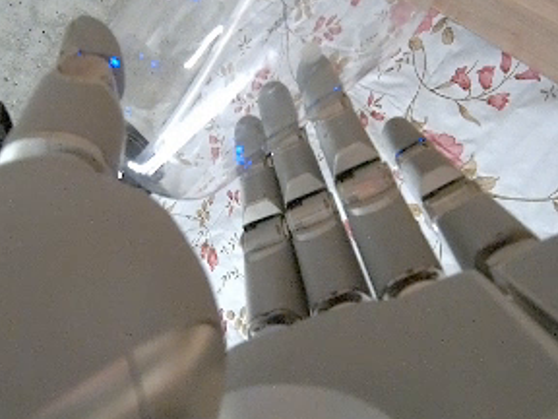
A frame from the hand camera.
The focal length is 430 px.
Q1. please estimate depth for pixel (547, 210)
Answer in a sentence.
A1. In camera coordinates, pixel (547, 210) has a depth of 47.4 cm.

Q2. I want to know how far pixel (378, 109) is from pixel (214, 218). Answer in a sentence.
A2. The real-world distance between pixel (378, 109) and pixel (214, 218) is approximately 36.0 cm.

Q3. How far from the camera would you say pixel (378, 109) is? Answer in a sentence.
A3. In this image, the depth of pixel (378, 109) is roughly 61.1 cm.

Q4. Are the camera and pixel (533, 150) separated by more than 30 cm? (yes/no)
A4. yes

